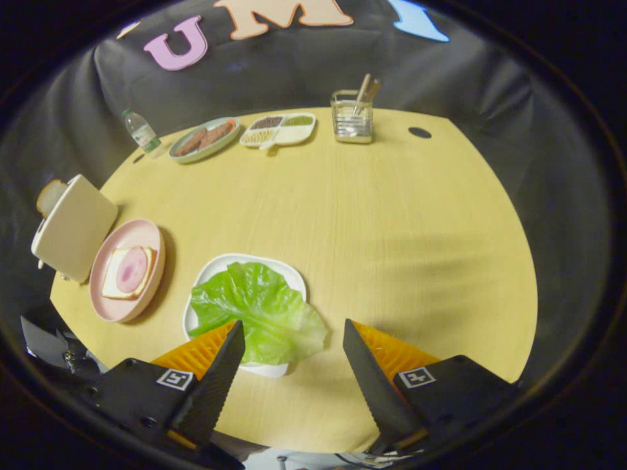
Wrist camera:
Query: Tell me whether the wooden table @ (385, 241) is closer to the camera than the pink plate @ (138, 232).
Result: yes
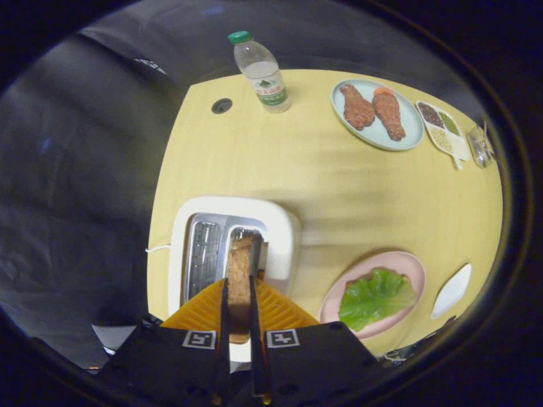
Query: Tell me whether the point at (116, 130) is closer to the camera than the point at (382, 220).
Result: no
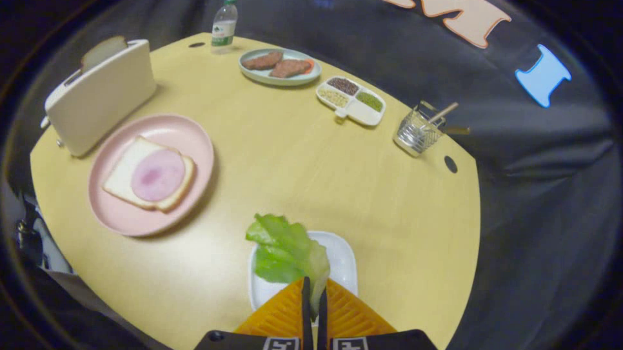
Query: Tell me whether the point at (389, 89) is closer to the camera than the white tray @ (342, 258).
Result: no
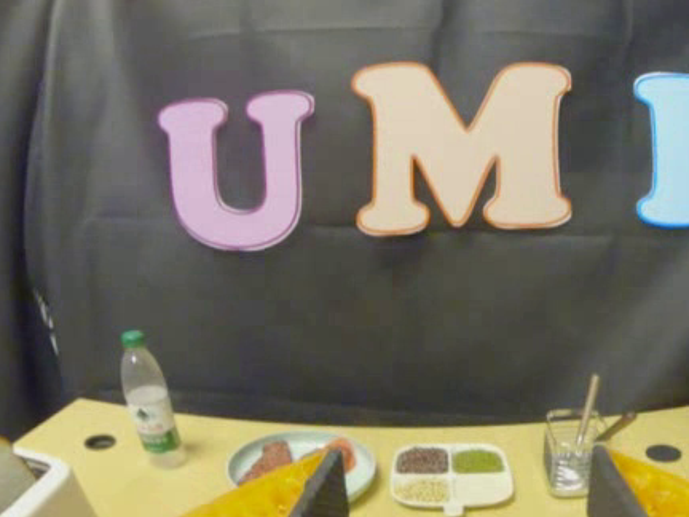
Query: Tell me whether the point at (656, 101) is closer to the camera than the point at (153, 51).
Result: yes
